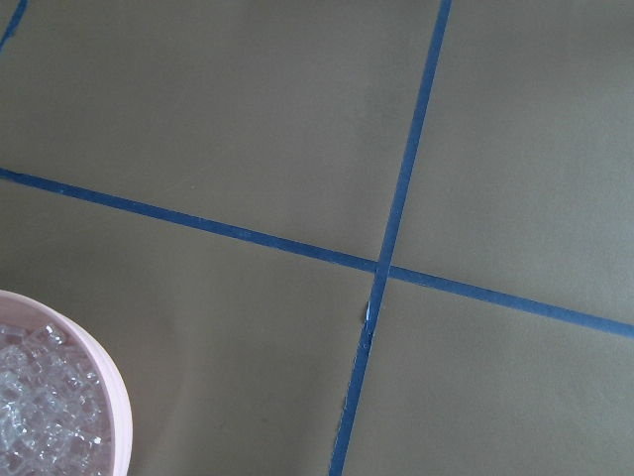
farther of the surface at (x=545, y=287) and the surface at (x=14, y=434): the surface at (x=545, y=287)
the surface at (x=158, y=196) z-depth: 40.1 cm
depth of the surface at (x=288, y=437): 35.5 cm
depth to the surface at (x=175, y=434): 35.7 cm
the surface at (x=598, y=251) depth: 38.2 cm
the surface at (x=36, y=175) camera depth: 40.9 cm
range the surface at (x=36, y=175) to the surface at (x=545, y=287): 45.1 cm
